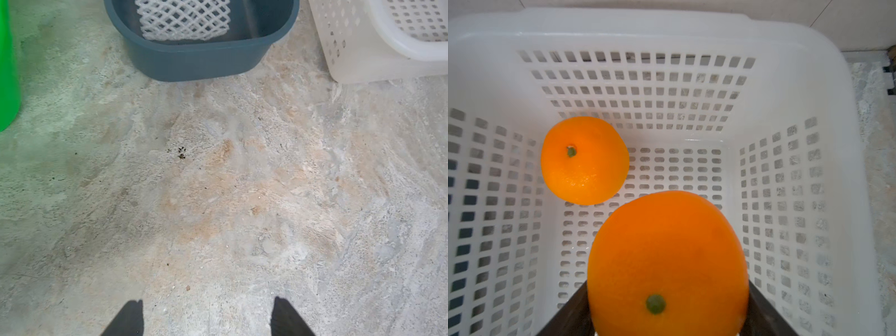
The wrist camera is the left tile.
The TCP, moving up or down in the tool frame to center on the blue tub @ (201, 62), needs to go 5.3 centimetres up.
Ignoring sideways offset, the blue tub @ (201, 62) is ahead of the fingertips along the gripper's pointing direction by 17.0 centimetres.
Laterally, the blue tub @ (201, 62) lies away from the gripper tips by 0.8 centimetres left.
